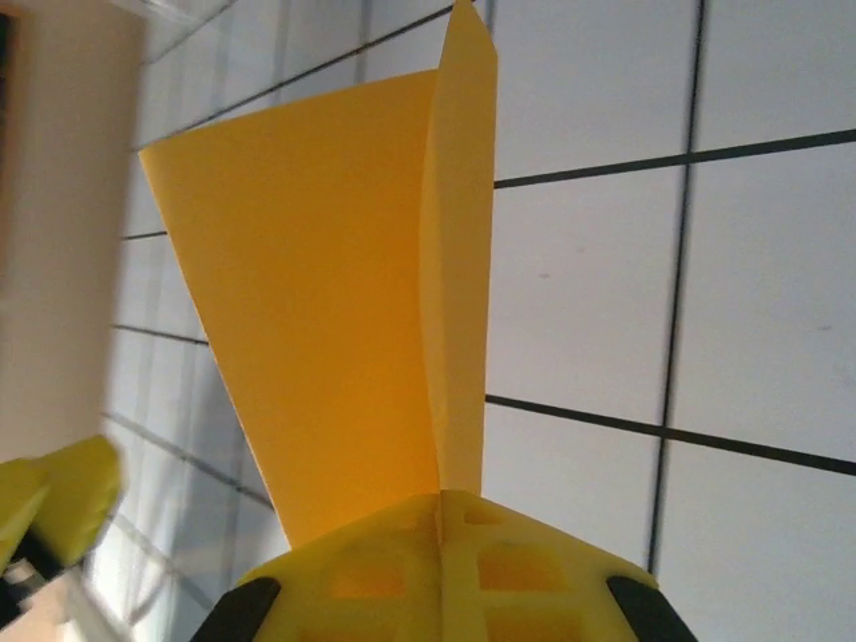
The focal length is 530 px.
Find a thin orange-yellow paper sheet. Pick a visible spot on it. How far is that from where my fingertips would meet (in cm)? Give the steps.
Where the fingertips would meet: pixel (439, 521), depth ≈ 9.3 cm
Thin orange-yellow paper sheet: pixel (328, 217), depth ≈ 10.1 cm
Ahead = object depth - fingertip depth = 10.1 - 9.3 = 0.8 cm
Right of the fingertips ≈ -2.1 cm
Down from the fingertips ≈ -5.5 cm
Distance = √(ahead² + right² + down²) = √(0.8² + (-2.1)² + (-5.5)²) = 5.9 cm
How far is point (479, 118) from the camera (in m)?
0.107
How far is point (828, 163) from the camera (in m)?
0.163
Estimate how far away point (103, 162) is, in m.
0.644
